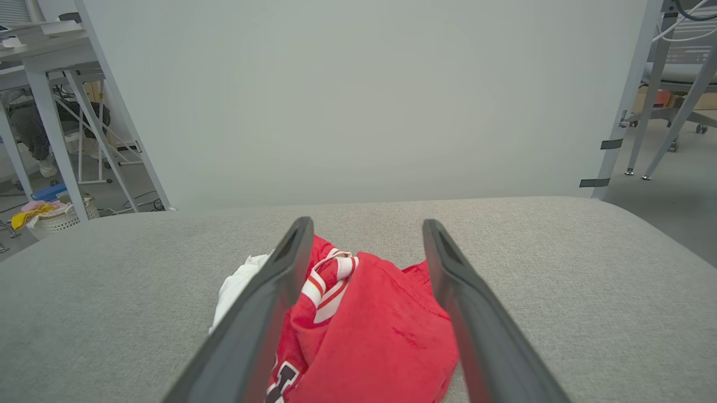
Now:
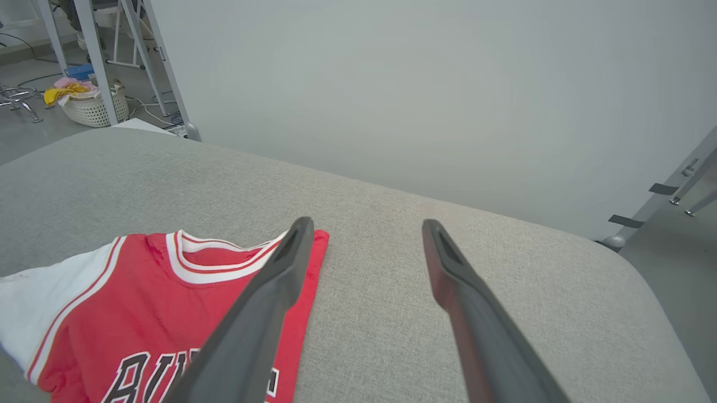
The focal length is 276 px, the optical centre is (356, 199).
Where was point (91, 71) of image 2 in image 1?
[59, 190]
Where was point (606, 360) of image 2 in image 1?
[630, 268]
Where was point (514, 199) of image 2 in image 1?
[493, 192]
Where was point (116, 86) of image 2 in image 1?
[87, 198]
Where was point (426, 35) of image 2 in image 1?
[375, 72]
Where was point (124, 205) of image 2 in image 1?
[127, 266]
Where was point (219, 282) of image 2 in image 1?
hidden
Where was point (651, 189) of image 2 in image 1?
[601, 147]
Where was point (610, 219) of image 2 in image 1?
[581, 185]
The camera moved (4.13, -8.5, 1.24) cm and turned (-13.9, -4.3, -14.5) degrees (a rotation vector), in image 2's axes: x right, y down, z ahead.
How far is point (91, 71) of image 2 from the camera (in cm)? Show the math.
In image 1: (59, 190)
Lens distortion: too large to triangulate
Depth ≈ 137.6 cm
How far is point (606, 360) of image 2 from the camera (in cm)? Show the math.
In image 1: (630, 268)
Lens distortion: too large to triangulate
Depth ≈ 27.2 cm
